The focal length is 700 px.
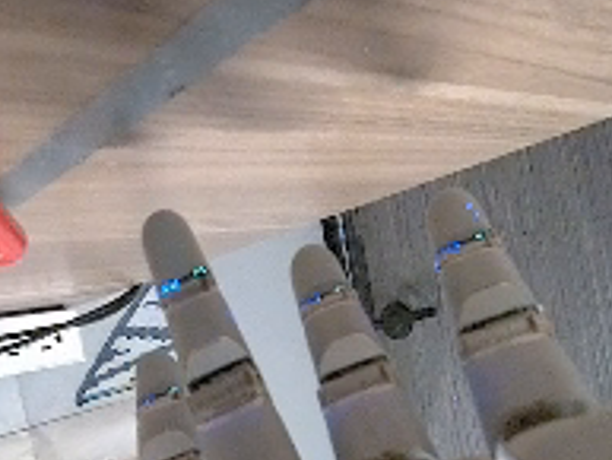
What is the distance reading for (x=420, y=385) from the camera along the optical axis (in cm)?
191.0

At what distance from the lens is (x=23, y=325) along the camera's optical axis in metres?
0.558

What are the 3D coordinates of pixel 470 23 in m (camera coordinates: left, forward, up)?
(-0.035, 0.176, 0.041)

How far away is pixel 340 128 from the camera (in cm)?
23.6

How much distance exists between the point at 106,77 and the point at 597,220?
1.596 m

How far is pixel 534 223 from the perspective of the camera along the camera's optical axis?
1.703 metres

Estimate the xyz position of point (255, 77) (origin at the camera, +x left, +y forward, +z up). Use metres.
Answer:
(0.014, 0.174, 0.032)

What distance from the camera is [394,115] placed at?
23.7 centimetres

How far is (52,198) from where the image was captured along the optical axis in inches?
9.24

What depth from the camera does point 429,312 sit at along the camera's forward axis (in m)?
1.855

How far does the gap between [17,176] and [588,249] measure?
1.580m

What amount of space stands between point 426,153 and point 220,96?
149mm

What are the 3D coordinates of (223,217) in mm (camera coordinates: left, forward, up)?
(42, 344, 5)

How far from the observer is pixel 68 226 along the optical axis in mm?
283

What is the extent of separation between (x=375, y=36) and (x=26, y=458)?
0.596 meters

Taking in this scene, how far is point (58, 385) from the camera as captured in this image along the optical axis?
679mm
